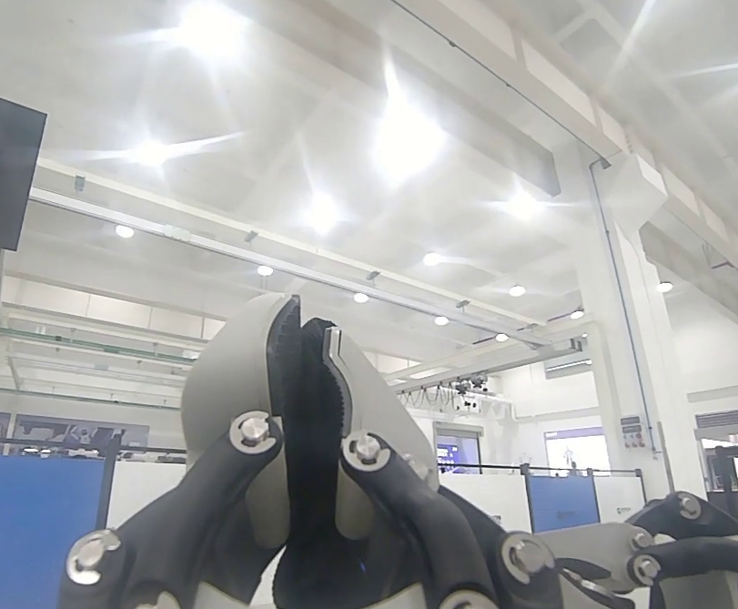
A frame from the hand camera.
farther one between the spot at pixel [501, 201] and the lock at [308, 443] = spot at pixel [501, 201]
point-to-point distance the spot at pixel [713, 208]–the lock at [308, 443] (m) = 9.37
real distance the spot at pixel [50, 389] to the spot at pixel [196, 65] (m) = 5.31
